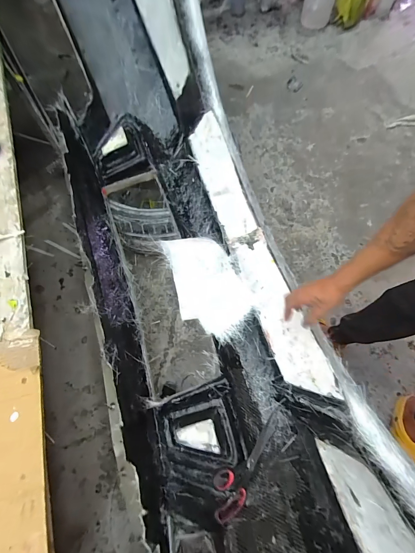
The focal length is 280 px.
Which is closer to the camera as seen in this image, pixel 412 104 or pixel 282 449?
pixel 282 449

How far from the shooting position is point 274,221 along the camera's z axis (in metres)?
1.210

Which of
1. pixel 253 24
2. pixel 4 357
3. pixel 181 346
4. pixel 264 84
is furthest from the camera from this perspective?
pixel 253 24

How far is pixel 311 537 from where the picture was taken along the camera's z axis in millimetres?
489

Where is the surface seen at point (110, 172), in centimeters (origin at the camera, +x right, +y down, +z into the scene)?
(-31.0, -33.3, 90.1)

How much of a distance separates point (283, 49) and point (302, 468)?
2081 millimetres

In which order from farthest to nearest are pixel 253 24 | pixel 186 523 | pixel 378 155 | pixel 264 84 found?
pixel 253 24 → pixel 264 84 → pixel 378 155 → pixel 186 523

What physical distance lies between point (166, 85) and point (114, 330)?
0.784 m

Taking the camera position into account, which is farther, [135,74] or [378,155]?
[378,155]

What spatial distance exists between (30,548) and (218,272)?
1.995ft

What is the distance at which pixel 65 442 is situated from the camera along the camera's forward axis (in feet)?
2.845

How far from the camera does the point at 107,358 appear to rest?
651 mm

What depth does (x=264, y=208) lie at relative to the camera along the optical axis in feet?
4.055

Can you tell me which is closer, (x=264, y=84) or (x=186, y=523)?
(x=186, y=523)

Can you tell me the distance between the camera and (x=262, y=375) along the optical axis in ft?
2.340

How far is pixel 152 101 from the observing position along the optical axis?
3.107 feet

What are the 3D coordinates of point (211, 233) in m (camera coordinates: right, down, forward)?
(0.011, -0.132, 0.881)

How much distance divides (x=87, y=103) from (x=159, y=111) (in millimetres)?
225

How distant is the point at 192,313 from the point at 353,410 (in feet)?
1.422

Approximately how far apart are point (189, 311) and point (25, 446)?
411mm

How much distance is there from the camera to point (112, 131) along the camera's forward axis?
3.143 ft

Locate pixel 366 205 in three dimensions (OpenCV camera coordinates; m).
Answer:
(0.692, -0.306, 1.232)

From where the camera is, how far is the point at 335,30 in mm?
1782
